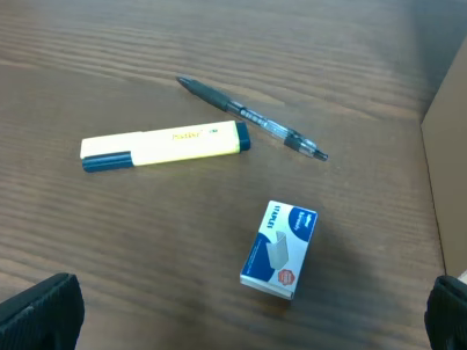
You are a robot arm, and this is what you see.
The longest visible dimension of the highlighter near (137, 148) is 0.116 m.
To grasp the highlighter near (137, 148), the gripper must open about 0.022 m.
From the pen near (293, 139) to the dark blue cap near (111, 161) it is 0.129 m.
